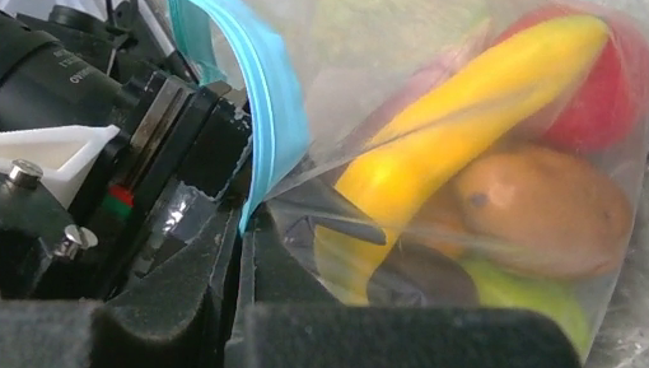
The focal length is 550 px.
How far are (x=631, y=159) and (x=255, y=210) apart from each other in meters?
0.251

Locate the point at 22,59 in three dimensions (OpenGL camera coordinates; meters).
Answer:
(-0.089, 0.037, -0.152)

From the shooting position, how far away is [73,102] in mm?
150

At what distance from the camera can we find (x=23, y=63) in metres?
0.152

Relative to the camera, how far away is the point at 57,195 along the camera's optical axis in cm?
13.7

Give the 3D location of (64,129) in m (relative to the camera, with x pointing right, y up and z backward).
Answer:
(-0.070, 0.014, -0.140)

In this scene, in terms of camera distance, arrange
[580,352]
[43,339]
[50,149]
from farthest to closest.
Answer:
[580,352], [50,149], [43,339]

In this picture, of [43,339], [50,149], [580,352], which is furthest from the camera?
[580,352]

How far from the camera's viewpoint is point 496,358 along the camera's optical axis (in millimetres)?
33

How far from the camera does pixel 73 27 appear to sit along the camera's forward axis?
362 millimetres

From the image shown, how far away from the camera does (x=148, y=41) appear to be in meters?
0.483

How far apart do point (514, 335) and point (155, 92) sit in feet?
0.423

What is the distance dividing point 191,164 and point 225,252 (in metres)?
0.052

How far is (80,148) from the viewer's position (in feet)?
0.462

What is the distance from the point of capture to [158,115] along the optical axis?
144 millimetres

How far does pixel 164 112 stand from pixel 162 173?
0.017 meters

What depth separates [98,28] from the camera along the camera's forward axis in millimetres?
380

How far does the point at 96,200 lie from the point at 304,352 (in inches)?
5.10

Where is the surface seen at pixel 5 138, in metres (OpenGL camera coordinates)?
(-0.083, 0.012, -0.134)

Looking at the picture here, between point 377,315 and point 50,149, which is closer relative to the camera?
point 377,315

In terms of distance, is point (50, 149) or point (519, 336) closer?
point (519, 336)

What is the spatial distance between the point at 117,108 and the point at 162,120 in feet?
0.053

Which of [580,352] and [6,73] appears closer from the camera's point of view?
[6,73]
